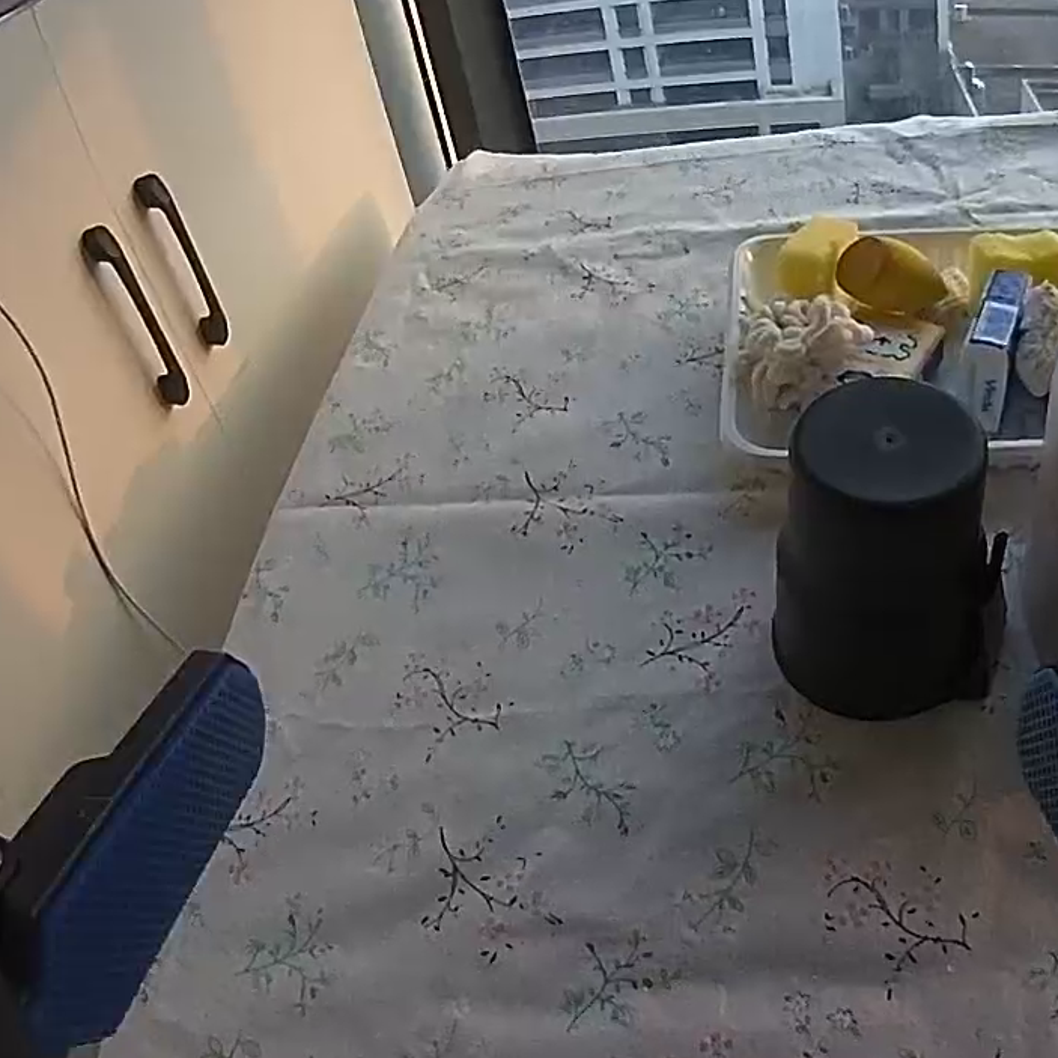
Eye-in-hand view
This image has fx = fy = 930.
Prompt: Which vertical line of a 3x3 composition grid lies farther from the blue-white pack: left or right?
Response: Left

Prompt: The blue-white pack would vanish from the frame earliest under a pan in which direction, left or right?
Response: Left

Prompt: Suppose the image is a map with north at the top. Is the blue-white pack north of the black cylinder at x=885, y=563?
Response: Yes

